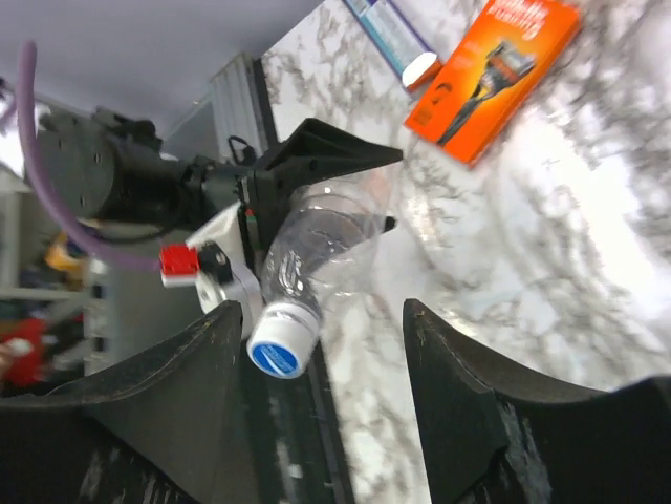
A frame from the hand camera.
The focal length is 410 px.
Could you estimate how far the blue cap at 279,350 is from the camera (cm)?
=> 20.2 cm
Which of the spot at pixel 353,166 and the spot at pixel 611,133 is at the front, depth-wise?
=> The spot at pixel 353,166
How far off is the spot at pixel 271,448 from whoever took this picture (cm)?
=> 54.6 cm
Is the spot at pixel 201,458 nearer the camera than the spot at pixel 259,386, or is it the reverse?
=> The spot at pixel 201,458
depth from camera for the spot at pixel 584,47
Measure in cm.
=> 41.3 cm
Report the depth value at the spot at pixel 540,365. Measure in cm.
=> 38.9 cm
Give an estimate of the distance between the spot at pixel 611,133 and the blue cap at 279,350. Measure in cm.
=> 37.9 cm
